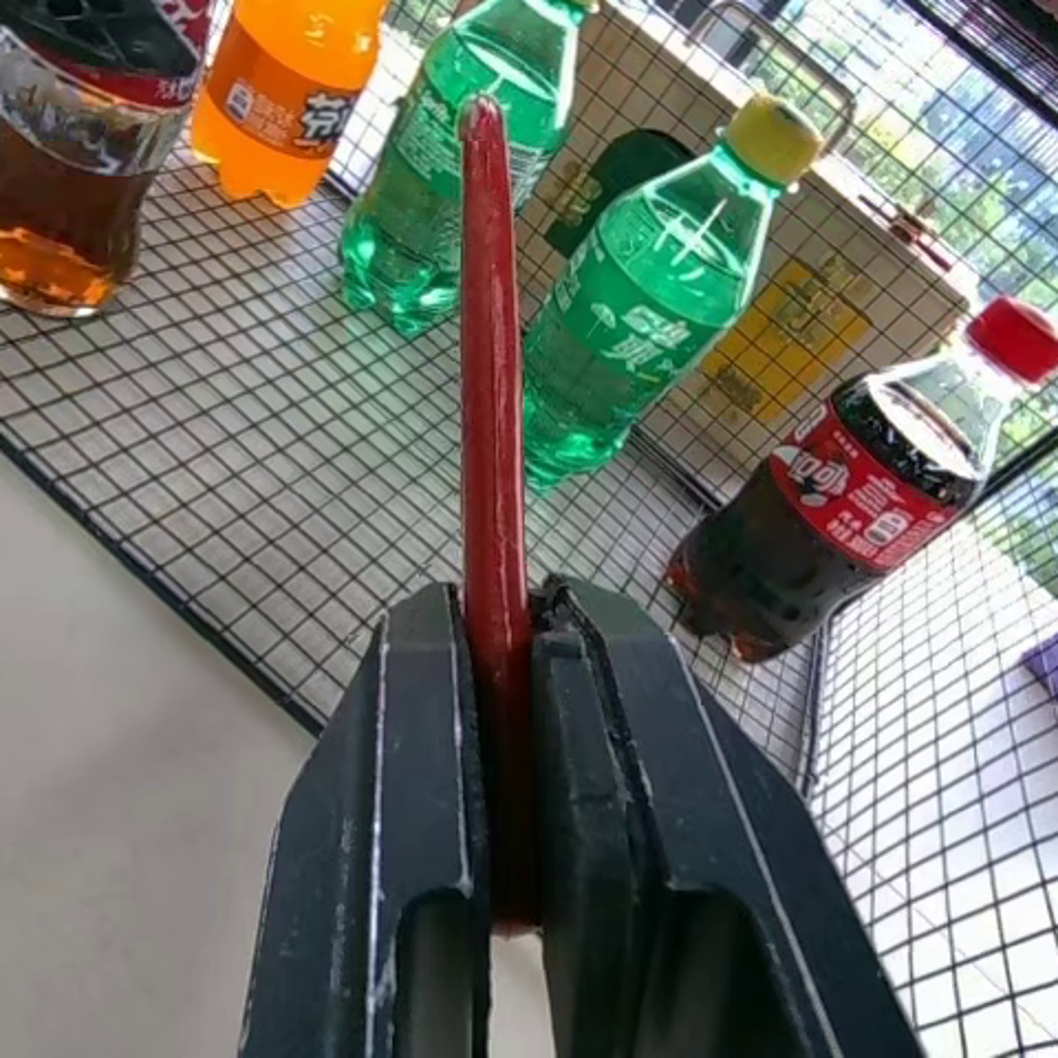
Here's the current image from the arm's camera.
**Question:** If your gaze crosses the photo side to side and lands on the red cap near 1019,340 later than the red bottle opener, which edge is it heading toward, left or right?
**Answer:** Right

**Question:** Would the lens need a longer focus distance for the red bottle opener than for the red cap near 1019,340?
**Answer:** No

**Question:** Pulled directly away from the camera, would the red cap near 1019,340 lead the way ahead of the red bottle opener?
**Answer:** Yes

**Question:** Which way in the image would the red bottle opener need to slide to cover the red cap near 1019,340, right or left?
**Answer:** Right

